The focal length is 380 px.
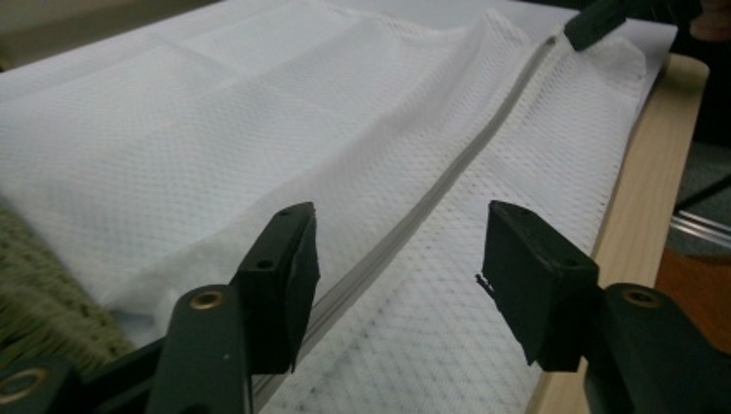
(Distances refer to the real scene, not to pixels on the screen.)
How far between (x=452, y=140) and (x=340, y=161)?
0.082m

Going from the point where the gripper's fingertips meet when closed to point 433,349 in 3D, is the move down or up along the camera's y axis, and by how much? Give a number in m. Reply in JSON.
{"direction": "down", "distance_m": 0.054}

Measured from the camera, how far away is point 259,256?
7.5 centimetres

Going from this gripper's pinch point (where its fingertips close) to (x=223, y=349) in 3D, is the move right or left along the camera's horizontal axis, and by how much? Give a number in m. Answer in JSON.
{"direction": "left", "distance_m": 0.030}

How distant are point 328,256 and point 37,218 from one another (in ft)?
0.579

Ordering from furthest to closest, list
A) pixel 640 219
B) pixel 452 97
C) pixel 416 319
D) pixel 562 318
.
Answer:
1. pixel 452 97
2. pixel 640 219
3. pixel 416 319
4. pixel 562 318

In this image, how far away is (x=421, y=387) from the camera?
0.498 feet

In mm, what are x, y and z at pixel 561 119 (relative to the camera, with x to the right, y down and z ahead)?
(149, -67, 283)

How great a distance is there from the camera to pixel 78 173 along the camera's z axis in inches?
9.71

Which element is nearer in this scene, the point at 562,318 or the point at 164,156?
the point at 562,318

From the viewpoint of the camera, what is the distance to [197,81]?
1.100ft

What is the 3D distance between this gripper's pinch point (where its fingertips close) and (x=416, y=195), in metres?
0.113

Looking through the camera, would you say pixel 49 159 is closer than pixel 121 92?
Yes

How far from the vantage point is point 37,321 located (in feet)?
0.269

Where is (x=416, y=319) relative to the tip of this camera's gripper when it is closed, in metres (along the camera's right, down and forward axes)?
(0.014, 0.044, 0.058)

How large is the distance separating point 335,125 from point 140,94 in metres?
0.180

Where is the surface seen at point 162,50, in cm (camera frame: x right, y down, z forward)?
(-20.8, -16.1, 38.1)

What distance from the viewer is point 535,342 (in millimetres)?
76

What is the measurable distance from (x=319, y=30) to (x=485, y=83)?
0.201 metres

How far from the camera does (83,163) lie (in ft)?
0.836

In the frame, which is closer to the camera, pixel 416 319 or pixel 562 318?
pixel 562 318

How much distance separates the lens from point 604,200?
231 millimetres

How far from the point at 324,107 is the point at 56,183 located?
0.624 feet

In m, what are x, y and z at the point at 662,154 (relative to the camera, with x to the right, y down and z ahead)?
(0.227, -0.041, 0.283)

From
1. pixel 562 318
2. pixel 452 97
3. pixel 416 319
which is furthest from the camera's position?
pixel 452 97

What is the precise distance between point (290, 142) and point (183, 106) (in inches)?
4.22

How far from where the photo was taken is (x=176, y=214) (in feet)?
0.724
